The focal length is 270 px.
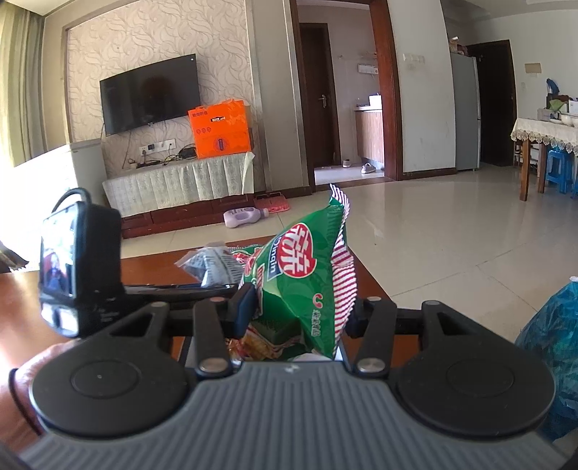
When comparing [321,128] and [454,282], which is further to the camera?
[321,128]

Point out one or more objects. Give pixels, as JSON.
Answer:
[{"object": "green prawn cracker bag", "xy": [303, 275]}, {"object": "clear packet", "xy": [213, 264]}, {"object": "blue plastic bag", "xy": [553, 344]}]

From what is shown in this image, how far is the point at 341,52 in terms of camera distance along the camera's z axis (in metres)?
3.194

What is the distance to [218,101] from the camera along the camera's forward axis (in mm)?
2093

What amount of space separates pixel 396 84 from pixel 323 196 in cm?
138.8

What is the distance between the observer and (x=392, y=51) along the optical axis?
2.158 m

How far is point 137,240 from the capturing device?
6.218 feet

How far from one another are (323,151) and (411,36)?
2062mm

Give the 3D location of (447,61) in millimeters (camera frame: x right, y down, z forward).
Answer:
(1751, -1856, 2277)

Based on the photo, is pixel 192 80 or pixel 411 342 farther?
pixel 192 80

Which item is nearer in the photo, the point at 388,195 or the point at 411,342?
the point at 411,342

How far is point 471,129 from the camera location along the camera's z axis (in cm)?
267.1

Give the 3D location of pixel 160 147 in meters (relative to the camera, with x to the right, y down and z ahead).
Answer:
(-1.204, -0.681, 2.123)

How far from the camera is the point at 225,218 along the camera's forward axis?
6.308 feet

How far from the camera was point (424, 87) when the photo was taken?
2.357 metres

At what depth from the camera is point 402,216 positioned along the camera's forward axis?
180.7 cm

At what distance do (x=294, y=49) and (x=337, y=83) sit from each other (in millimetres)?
1578

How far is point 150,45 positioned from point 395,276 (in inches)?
102.88
